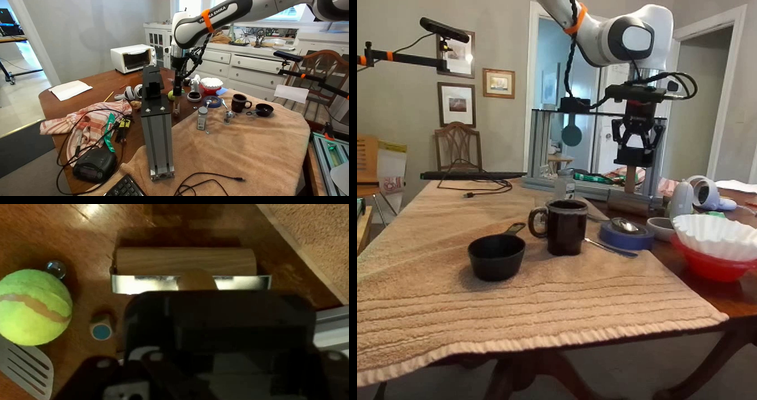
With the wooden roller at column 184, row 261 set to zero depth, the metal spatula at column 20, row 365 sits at 4.3 centimeters.
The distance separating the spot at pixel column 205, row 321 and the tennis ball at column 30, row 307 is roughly 16.0 centimeters.
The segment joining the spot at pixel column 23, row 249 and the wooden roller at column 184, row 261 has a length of 14.2 centimeters.
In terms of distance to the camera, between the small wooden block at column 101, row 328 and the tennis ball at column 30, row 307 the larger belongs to the small wooden block.
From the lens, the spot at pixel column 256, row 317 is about 14.6 centimeters away.
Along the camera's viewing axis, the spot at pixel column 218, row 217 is 28.7 centimeters out.
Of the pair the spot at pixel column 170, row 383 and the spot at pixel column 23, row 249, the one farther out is the spot at pixel column 23, row 249.
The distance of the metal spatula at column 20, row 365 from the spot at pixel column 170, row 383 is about 25.5 centimeters.
